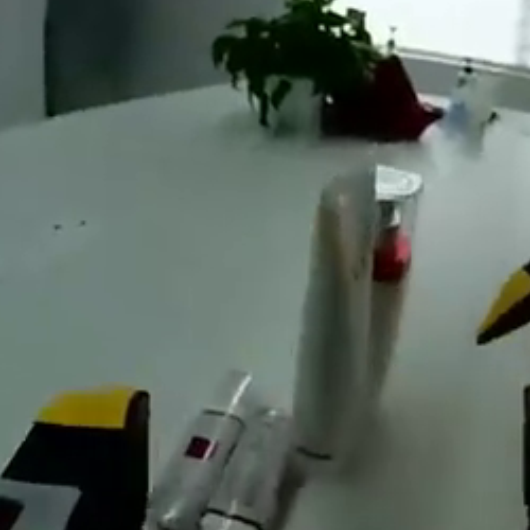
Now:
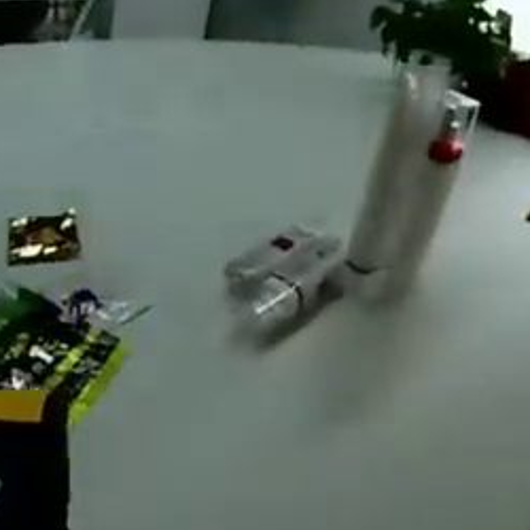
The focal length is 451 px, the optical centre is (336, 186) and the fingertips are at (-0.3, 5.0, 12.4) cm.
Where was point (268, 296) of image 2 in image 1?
out of view
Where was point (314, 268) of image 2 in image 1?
[259, 472]
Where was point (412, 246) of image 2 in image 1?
[372, 388]
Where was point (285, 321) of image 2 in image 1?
out of view
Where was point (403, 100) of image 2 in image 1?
[334, 212]
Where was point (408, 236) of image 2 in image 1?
[367, 386]
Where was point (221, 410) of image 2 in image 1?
out of view
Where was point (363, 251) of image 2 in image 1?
[320, 435]
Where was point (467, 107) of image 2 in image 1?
[408, 194]
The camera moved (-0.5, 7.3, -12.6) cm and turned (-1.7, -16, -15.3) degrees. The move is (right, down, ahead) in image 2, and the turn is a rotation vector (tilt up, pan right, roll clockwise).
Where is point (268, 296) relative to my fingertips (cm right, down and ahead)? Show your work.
Same point in image 1: out of view, so can't triangulate
Estimated depth ≈ 29.7 cm
Right of the camera ≈ -4.6 cm
Down from the camera ≈ 7.5 cm
From the fingertips = (right, down, depth) - fingertips = (-4.6, 7.5, 29.7) - (-0.3, 5.0, 12.4) = (-4.3, 2.5, 17.3) cm
Between the fingers? no
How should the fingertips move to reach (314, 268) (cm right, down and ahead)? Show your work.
Same point in image 1: (259, 472)
Lens distortion: too large to triangulate
Estimated depth ≈ 33.5 cm
Right of the camera = (x - centre x) × depth / focal length = (314 - 336) × 33.5 / 451 = -1.6 cm
Down from the camera = (y - centre y) × depth / focal length = (268 - 186) × 33.5 / 451 = 6.1 cm
From the fingertips = (right, down, depth) - fingertips = (-1.6, 6.1, 33.5) - (-0.3, 5.0, 12.4) = (-1.3, 1.1, 21.1) cm
Between the fingers? no
